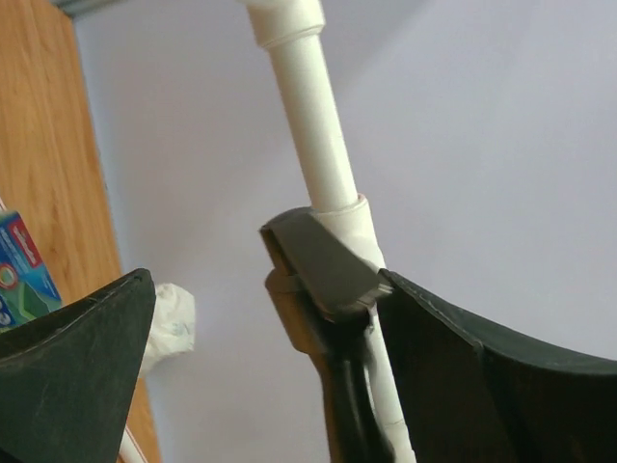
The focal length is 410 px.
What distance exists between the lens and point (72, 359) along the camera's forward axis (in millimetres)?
84

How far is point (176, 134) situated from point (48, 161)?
21.4 centimetres

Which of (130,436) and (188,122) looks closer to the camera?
(130,436)

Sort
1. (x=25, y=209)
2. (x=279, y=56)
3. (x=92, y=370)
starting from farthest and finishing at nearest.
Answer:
(x=25, y=209) > (x=279, y=56) > (x=92, y=370)

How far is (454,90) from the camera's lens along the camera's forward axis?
66.6 cm

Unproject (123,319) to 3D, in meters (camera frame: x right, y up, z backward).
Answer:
(-0.053, -0.025, -0.113)

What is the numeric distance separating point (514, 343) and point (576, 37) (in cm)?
73.8

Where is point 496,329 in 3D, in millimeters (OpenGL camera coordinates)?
(41, -21, -94)

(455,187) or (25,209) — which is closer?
(25,209)

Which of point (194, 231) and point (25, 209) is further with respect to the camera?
point (194, 231)

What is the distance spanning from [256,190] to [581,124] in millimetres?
498

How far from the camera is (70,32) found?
0.68 m

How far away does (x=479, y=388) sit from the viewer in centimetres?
8.1

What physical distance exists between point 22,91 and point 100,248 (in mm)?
249

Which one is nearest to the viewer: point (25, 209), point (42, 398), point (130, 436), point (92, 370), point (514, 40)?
point (42, 398)

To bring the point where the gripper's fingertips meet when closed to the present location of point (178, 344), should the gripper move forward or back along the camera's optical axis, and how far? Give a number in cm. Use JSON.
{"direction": "forward", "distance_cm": 43.4}

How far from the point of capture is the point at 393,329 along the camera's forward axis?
0.13 meters

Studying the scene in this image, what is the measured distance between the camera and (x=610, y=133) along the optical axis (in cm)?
64.3

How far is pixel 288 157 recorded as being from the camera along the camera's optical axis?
2.238 feet

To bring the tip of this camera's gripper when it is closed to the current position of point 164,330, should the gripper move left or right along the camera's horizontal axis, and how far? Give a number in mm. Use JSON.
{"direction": "left", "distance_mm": 184}

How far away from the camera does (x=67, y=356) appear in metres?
0.08

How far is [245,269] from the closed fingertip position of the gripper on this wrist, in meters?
0.54

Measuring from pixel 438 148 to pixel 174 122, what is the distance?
43.9 centimetres

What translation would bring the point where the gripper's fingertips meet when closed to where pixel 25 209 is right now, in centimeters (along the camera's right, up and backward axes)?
(-33.7, 4.4, -33.9)

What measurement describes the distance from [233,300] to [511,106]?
0.53 metres

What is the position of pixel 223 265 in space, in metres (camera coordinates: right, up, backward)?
(-0.145, -0.058, -0.685)

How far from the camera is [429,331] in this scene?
10.6 cm
